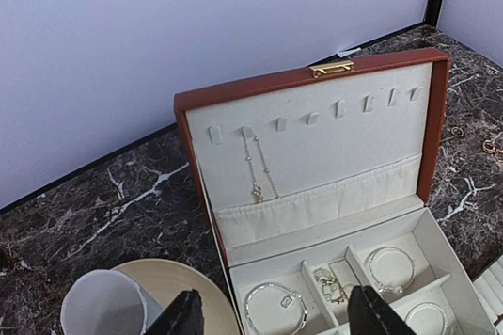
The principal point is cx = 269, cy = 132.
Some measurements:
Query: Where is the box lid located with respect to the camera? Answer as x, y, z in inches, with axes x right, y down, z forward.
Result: (2.4, 0.6, 11.1)
